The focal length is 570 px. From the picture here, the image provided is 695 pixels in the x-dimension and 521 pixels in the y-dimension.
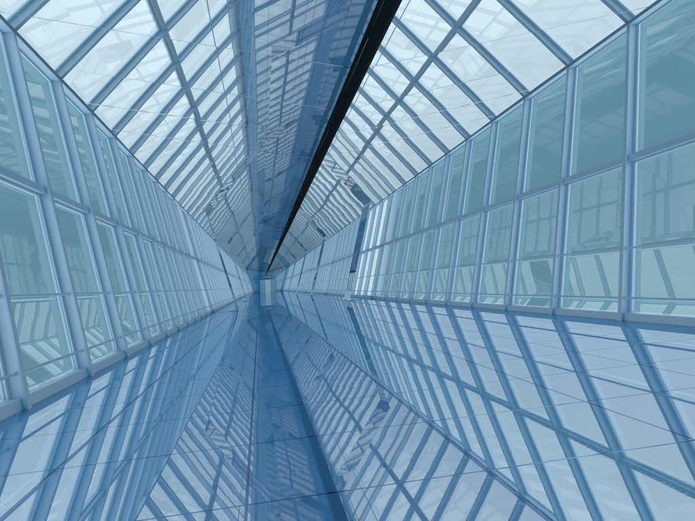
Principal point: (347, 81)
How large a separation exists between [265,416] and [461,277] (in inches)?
1100

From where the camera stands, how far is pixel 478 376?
462cm

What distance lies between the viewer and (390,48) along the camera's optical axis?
292 inches

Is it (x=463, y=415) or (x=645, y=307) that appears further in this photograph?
(x=645, y=307)

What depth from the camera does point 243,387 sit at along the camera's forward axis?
16.6 feet

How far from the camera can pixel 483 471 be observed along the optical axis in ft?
8.02

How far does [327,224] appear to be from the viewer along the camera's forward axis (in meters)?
34.3

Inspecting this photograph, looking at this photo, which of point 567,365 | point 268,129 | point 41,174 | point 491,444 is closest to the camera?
point 491,444

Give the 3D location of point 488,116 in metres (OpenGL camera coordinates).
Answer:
(3.50, -0.87, -14.28)

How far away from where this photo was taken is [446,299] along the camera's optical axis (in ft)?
50.3

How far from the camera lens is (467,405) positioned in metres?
3.68

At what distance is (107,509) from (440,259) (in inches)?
1202

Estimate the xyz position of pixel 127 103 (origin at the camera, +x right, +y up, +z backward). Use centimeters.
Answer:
(-413, -41, -1080)

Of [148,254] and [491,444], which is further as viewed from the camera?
[148,254]

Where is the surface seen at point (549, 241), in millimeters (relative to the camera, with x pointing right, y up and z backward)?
(11731, -9319, -33386)

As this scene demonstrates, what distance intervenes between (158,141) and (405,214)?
87.9ft

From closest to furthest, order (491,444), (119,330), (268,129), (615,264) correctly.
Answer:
(491,444), (119,330), (268,129), (615,264)

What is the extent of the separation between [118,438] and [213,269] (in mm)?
22172

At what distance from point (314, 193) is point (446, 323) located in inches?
382

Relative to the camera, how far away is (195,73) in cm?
879

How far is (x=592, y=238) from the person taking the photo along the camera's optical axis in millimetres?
35665

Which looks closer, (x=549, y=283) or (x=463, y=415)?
(x=463, y=415)

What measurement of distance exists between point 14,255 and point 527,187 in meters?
27.2
